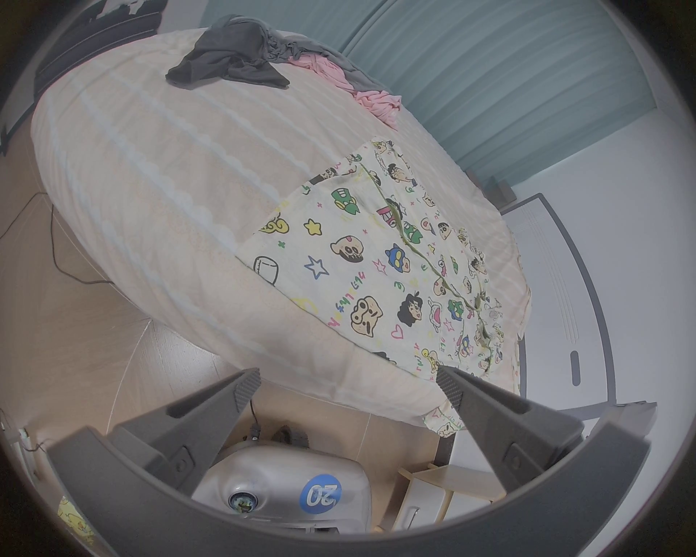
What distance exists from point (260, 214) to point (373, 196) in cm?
17.3

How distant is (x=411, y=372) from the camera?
0.772ft

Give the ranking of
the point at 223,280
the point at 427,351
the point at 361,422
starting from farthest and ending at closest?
the point at 361,422 → the point at 427,351 → the point at 223,280

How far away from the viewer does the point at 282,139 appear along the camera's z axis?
9.21 inches

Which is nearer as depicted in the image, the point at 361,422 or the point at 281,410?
the point at 281,410

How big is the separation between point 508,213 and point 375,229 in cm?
156.4

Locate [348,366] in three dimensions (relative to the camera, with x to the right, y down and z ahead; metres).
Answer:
(0.002, 0.099, 0.199)

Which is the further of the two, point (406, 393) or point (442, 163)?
point (442, 163)

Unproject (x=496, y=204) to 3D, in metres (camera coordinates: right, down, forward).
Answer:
(1.215, -0.600, 1.214)

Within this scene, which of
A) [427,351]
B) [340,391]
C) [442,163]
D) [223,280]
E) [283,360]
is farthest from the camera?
[442,163]

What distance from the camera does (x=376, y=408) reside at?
0.264m

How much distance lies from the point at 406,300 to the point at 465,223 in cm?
53.8

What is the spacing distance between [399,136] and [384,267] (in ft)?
1.912

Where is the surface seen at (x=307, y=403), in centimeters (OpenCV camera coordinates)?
(-12.9, 40.8, 53.6)

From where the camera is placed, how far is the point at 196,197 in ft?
0.470

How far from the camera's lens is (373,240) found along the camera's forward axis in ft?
0.853

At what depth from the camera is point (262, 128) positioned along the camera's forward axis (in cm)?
21.8

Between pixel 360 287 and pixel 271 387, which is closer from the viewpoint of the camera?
pixel 360 287

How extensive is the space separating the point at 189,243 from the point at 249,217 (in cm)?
6.4

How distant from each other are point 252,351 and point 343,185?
0.245 m

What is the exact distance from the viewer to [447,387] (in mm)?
79

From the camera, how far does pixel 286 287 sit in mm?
175

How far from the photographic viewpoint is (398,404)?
24.4 cm
